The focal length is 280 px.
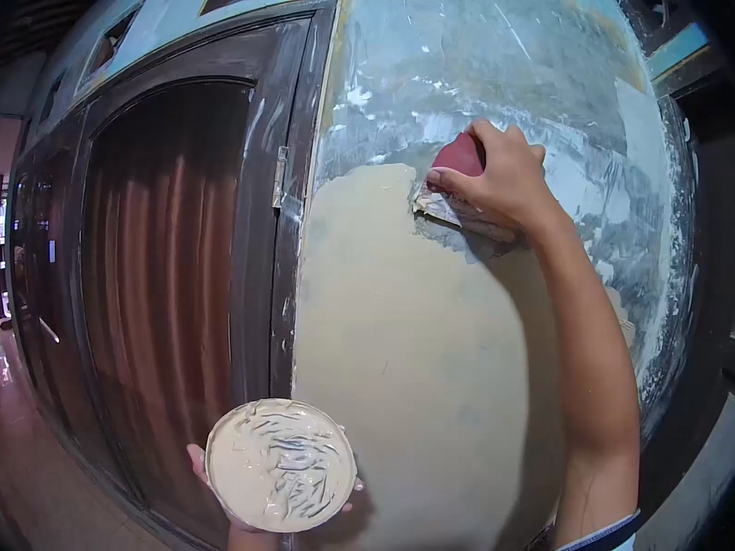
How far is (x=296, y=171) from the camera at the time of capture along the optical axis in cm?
33.3

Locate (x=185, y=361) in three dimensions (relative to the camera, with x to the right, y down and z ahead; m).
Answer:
(-0.526, 0.251, 0.673)

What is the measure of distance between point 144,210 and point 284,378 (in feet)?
2.31

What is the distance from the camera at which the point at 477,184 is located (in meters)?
0.26

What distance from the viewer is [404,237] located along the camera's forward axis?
0.32 metres

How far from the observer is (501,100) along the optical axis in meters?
0.28

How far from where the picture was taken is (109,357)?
27.53 inches

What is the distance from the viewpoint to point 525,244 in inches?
11.89

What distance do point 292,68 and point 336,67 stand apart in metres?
0.07

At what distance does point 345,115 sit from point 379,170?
0.285 ft

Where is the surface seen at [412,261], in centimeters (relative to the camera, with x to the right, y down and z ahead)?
(5.2, -1.6, 32.6)

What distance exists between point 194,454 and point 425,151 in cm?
40.8

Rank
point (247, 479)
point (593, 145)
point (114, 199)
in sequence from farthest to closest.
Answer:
point (114, 199) > point (593, 145) > point (247, 479)

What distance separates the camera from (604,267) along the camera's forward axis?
0.934 feet

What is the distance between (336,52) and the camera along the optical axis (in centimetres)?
30.0

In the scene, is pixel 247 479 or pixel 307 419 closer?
pixel 247 479

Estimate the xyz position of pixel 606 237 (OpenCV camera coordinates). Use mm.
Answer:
(329, -53, 280)

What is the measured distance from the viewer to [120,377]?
2.344ft

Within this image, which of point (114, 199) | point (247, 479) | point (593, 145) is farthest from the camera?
point (114, 199)

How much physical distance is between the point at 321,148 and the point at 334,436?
0.34m

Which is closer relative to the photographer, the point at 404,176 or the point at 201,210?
the point at 404,176

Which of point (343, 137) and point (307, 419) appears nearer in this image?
point (307, 419)

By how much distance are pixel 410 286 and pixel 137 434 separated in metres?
1.32
